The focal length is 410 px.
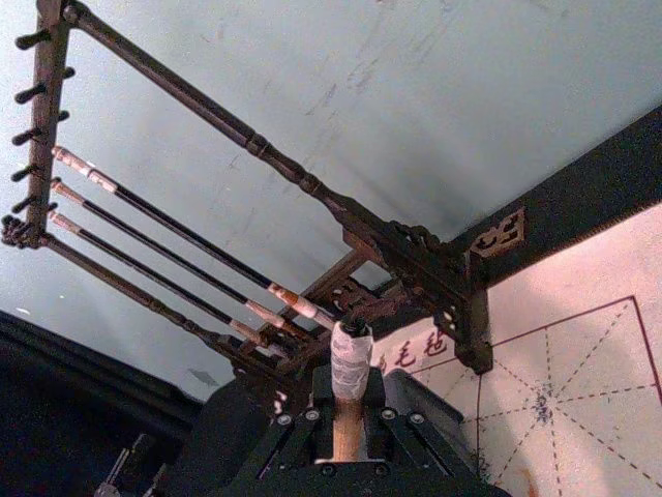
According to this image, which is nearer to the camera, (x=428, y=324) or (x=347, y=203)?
(x=347, y=203)

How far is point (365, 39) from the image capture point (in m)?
0.298

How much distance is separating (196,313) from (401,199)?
1.469 ft

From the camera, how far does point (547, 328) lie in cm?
24.5

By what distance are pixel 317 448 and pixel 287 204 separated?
1.064 ft

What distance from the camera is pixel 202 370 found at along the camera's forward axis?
87.5 centimetres

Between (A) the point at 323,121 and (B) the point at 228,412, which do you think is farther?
(B) the point at 228,412

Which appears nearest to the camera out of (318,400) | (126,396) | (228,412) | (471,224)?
(318,400)

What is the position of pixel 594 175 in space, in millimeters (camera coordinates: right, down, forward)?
(189, -52, 287)

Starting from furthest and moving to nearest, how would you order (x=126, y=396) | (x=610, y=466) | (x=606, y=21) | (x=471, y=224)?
(x=126, y=396)
(x=471, y=224)
(x=606, y=21)
(x=610, y=466)

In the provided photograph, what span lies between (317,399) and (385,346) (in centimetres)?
25.0

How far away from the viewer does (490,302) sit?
302 millimetres

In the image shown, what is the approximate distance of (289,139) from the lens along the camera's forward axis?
1.245ft

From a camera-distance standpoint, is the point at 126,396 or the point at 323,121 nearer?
the point at 323,121

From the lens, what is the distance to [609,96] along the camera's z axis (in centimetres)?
28.0

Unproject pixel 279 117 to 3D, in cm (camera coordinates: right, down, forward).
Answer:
(-4.4, -11.8, 36.5)

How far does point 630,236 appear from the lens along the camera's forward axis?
23.1 cm

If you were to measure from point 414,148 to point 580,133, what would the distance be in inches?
4.93

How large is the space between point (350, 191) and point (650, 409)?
28.8cm

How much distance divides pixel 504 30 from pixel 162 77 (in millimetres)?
221

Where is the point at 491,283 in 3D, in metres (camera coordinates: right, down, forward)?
(0.127, 0.027, 0.315)

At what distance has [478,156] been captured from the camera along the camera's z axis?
34.1 centimetres

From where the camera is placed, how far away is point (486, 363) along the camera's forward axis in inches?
10.43
